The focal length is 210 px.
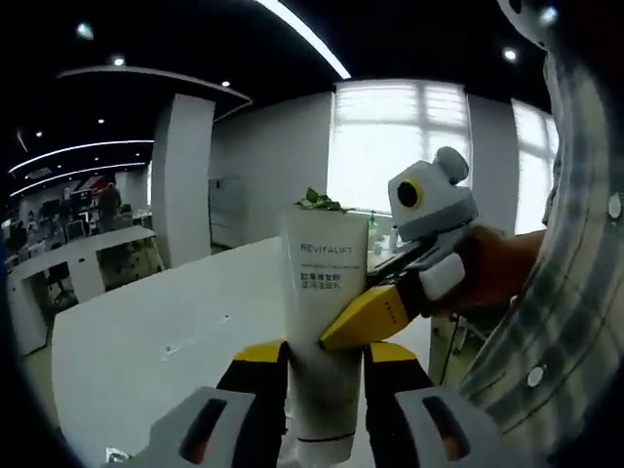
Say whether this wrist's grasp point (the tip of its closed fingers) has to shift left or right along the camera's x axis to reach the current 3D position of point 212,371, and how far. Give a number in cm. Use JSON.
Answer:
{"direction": "left", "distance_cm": 24.4}

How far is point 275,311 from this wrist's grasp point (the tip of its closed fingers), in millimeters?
552

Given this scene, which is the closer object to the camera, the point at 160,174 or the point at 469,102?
the point at 469,102

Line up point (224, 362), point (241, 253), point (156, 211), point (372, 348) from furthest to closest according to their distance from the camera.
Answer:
point (156, 211) > point (241, 253) > point (224, 362) > point (372, 348)

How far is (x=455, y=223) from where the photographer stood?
0.451 ft

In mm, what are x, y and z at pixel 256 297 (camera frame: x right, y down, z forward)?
(-232, 185, 705)

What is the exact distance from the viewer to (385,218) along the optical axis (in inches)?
86.14

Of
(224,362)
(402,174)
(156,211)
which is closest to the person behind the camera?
(402,174)

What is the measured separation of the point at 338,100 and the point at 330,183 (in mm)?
1148

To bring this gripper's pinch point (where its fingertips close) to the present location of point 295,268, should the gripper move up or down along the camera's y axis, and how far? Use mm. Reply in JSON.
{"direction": "up", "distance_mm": 39}

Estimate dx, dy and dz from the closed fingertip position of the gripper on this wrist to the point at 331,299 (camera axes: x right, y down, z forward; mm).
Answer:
(8, -22, -16)

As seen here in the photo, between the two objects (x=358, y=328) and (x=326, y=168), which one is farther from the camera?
(x=326, y=168)

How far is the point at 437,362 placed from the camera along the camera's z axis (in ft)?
3.828

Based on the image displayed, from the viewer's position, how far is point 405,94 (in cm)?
180.6

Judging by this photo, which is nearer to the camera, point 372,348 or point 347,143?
point 372,348

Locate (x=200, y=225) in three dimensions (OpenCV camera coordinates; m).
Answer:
(-1.675, -0.292, 2.497)

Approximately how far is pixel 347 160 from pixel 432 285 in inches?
96.99

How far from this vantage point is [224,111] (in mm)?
2739

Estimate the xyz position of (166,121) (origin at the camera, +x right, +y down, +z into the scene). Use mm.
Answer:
(-2001, -1619, 1707)

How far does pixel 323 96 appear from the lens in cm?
219.7

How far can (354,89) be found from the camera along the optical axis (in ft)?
6.672

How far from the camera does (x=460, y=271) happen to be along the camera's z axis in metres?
0.110

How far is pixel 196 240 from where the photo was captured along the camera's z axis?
2477 mm

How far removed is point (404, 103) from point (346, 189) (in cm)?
132.3

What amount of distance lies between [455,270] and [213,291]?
2.640 ft

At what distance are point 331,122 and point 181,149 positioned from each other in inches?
76.25

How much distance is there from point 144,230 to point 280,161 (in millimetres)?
2040
